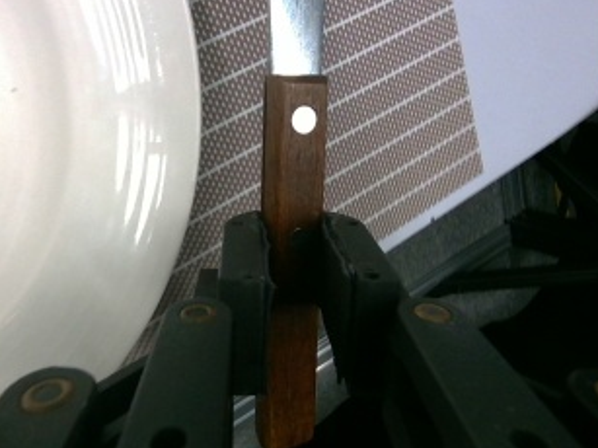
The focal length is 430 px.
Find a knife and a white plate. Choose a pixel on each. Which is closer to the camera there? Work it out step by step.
Knife: at (297, 82), depth ≈ 8.1 cm
White plate: at (22, 92), depth ≈ 10.6 cm
Comparison: 8.1 < 10.6
Answer: knife
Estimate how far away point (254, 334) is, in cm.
7.2
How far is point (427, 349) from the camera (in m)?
0.061
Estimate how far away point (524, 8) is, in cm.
18.3
